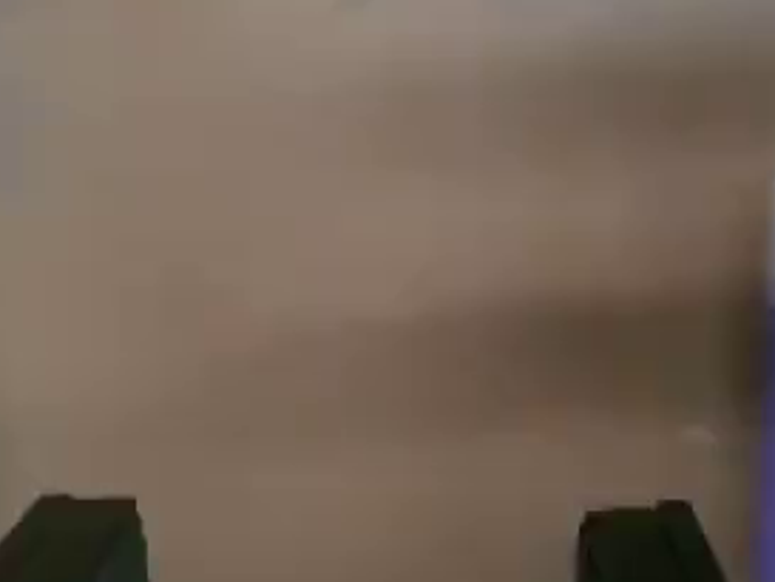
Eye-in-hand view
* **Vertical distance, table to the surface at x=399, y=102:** 0.0cm
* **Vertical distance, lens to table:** 30.1cm
